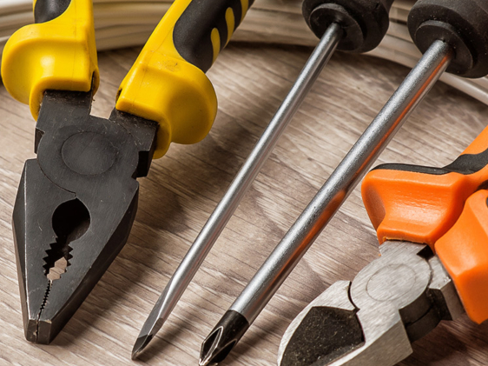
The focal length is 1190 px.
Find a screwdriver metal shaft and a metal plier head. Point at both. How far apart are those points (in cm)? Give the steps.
Screwdriver metal shaft: pixel (235, 189), depth ≈ 24.6 cm
Metal plier head: pixel (74, 205), depth ≈ 23.9 cm
Difference in the image plane ≈ 3.3 cm
Depth difference = 24.6 - 23.9 = 0.7 cm
Straight-line distance = √(difference in the image plane² + depth difference²) = √(3.3² + 0.7²) = 3.4 cm
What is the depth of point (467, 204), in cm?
22.2
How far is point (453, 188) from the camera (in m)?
0.223
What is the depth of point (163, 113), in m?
0.247
